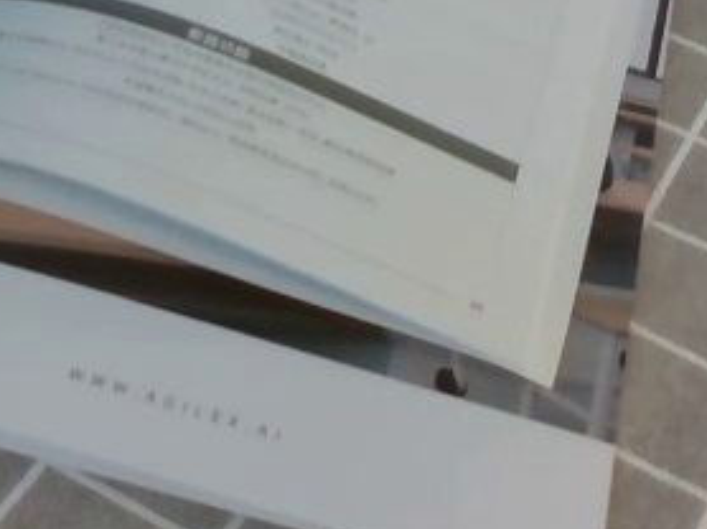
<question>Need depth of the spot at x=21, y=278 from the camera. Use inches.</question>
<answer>approximately 15.2 inches</answer>
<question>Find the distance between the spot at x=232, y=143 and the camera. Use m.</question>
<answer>approximately 0.406 meters</answer>
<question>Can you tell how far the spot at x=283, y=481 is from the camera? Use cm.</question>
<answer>approximately 36.7 centimeters</answer>
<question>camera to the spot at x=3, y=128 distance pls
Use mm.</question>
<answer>approximately 396 millimeters</answer>
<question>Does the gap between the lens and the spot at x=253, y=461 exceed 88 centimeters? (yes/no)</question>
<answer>no</answer>
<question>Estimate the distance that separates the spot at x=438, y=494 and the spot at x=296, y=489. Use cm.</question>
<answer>approximately 3.5 centimeters</answer>
